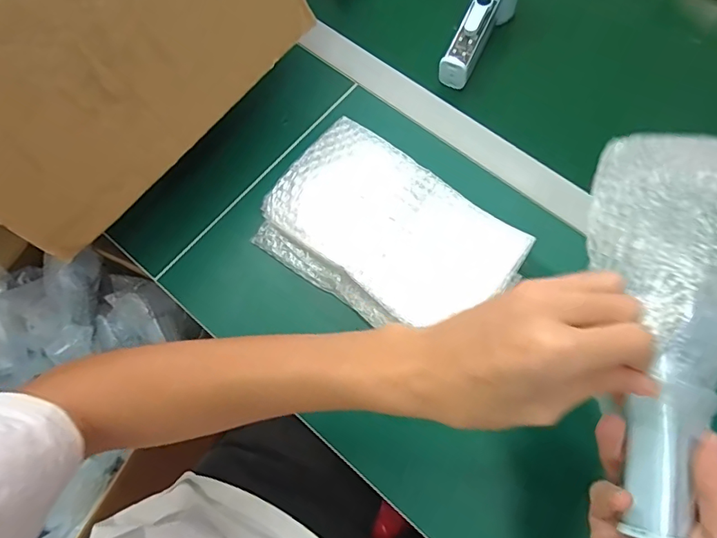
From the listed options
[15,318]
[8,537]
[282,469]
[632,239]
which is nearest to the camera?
[8,537]

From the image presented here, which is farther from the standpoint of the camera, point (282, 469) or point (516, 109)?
point (516, 109)

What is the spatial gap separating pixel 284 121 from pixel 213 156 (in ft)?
0.26

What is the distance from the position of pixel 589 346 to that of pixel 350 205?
26.0 cm

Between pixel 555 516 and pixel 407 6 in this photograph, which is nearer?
pixel 555 516

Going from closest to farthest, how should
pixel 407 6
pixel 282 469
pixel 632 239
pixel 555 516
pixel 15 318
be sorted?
pixel 632 239, pixel 555 516, pixel 282 469, pixel 407 6, pixel 15 318

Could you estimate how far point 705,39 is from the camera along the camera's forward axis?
64.3 centimetres

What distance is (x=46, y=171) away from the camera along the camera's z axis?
0.37 meters

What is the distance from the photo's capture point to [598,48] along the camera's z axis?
0.69 metres

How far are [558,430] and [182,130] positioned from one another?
0.41m

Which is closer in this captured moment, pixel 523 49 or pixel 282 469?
pixel 282 469

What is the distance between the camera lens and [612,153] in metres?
0.34

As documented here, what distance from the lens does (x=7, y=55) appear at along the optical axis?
32.5 cm

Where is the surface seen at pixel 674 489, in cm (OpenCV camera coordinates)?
(16.7, 11.7, 24.3)

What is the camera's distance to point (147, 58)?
38.4 centimetres

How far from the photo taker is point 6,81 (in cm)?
32.8

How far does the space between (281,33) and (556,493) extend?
456mm

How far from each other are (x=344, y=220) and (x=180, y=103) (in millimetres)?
170

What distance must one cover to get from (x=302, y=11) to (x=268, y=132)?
0.384 ft

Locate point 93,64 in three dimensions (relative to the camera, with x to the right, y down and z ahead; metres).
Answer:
(-0.195, -0.151, 0.361)

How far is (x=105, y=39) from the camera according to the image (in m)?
0.36

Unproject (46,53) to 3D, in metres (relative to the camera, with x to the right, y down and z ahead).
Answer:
(-0.216, -0.149, 0.339)

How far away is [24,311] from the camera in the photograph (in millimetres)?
774
